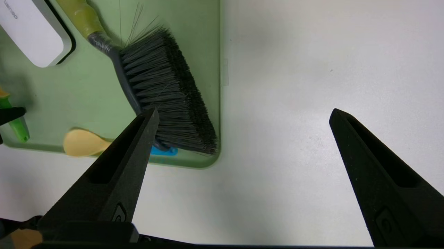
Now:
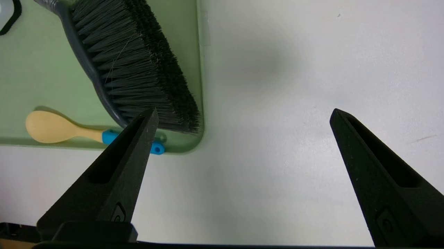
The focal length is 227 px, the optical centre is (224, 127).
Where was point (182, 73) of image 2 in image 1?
[204, 105]
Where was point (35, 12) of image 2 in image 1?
[87, 48]
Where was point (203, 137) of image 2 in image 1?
[219, 156]
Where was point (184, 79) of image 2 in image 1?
[206, 110]
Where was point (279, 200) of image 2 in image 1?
[278, 212]
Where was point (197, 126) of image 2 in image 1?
[215, 148]
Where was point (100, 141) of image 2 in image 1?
hidden
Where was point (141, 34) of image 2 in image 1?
[178, 81]
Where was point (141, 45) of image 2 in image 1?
[177, 89]
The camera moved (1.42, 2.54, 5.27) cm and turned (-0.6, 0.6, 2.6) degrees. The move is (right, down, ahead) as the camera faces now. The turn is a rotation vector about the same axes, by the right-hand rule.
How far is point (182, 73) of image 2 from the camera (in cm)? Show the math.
In image 1: (204, 105)
Lens distortion: small
With the camera's turn undone = (204, 105) rotated by (0.6, -0.6, -2.6) degrees = (201, 104)
Disparity in y = 104 - 73 = 31 px
Pixels from centre = 104 - 127 = -23 px
Depth = (focal length · move down - pixels from centre · move ahead) / disparity = (227 · 2.54 - (-23) · 5.27) / 31 = (576.58 - (-121.21)) / 31 = 697.79 / 31 = 22.5 cm
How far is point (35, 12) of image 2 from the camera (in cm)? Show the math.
In image 1: (87, 48)
Lens distortion: small
With the camera's turn undone = (87, 48) rotated by (0.6, -0.6, -2.6) degrees = (80, 51)
Disparity in x = 80 - 35 = 45 px
Pixels from centre = 80 - 224 = -144 px
Depth = (focal length · move right - pixels from centre · move ahead) / disparity = (227 · 1.42 - (-144) · 5.27) / 45 = (322.34 - (-758.88)) / 45 = 1081.22 / 45 = 24.0 cm
